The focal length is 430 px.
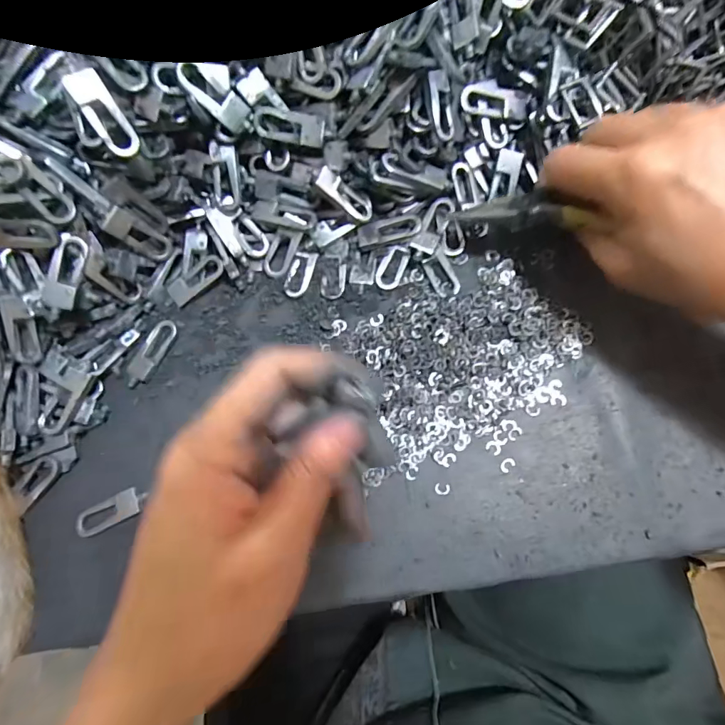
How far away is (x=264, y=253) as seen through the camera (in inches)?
10.29

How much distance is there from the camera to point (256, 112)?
231 millimetres

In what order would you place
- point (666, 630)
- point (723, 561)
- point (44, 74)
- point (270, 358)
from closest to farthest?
point (270, 358)
point (44, 74)
point (666, 630)
point (723, 561)

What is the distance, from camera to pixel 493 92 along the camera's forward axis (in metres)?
0.241

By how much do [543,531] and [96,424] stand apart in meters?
0.256

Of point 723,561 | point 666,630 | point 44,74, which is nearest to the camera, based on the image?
point 44,74

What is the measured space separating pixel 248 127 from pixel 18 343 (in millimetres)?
176

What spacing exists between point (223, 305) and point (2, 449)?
5.45 inches

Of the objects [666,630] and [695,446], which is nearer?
[695,446]

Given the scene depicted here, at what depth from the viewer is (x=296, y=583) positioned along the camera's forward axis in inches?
5.72

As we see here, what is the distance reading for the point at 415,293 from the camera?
0.255 meters

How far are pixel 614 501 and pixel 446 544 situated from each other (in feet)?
0.295

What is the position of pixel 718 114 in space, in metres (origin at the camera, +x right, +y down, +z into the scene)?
(0.140, -0.098, 0.167)

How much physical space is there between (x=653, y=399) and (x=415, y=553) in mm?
153

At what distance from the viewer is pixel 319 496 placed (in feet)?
0.497

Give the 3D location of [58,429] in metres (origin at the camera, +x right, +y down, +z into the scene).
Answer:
(-0.169, 0.037, 0.236)

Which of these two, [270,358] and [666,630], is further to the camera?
[666,630]

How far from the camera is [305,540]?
147mm

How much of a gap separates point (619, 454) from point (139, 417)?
27.1 centimetres

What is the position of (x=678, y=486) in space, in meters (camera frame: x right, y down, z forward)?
(0.163, 0.064, 0.220)

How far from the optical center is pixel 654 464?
223 mm

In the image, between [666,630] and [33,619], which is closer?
[33,619]

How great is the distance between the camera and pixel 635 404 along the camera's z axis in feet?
0.754
